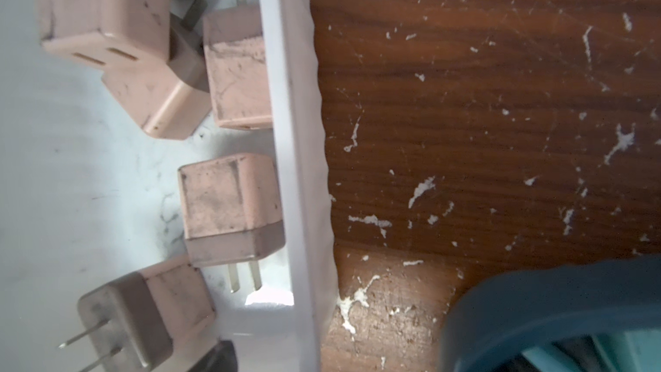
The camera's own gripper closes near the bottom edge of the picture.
How deep is the white tub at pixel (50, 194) relative to the fingertips, in the gripper's pointing direction?
Options: 14.5cm | 6.8cm
6.8cm

Up or down, and how much, to bring the fingers in line with the white tub in the wrist camera picture?
Options: 2.1cm down | 2.1cm up
2.1cm up

If I wanted my jaws lined up with the white tub, how far would I slide sideways?
Options: 15.5cm to the left | 15.5cm to the right
15.5cm to the left

